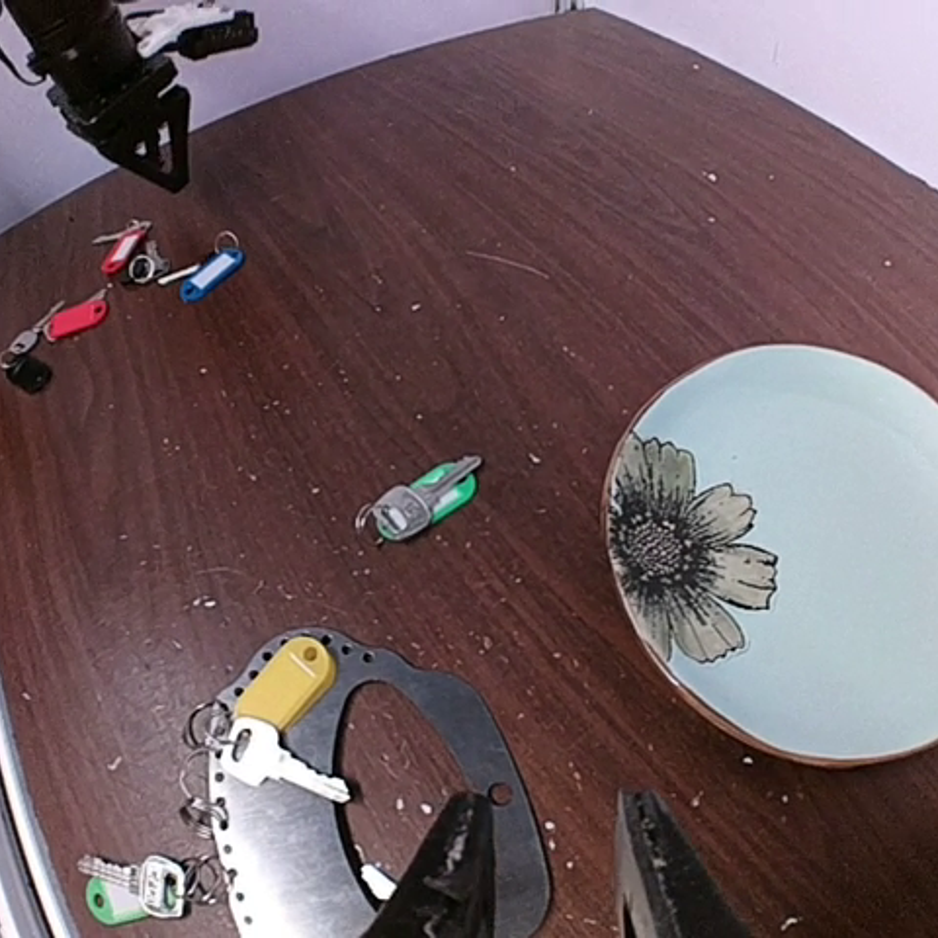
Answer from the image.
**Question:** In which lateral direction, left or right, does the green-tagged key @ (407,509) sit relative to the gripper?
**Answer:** left

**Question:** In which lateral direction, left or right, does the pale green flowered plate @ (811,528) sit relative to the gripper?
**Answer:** right

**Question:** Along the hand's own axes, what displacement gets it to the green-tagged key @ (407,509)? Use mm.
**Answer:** left by 60 mm; down by 42 mm; forward by 189 mm

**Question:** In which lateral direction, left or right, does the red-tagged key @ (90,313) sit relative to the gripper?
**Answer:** left

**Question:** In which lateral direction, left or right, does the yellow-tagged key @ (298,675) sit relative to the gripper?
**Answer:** left

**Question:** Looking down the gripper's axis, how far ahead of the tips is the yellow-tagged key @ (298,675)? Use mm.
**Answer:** around 124 mm

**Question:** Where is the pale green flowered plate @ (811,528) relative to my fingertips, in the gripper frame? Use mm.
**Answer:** right by 115 mm; down by 46 mm; forward by 176 mm

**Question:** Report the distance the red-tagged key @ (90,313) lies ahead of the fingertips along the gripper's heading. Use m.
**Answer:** around 0.309 m

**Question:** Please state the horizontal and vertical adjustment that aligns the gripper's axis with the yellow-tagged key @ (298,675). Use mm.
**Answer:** left by 97 mm; down by 83 mm

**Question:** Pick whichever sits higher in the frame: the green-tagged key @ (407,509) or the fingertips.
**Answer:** the green-tagged key @ (407,509)

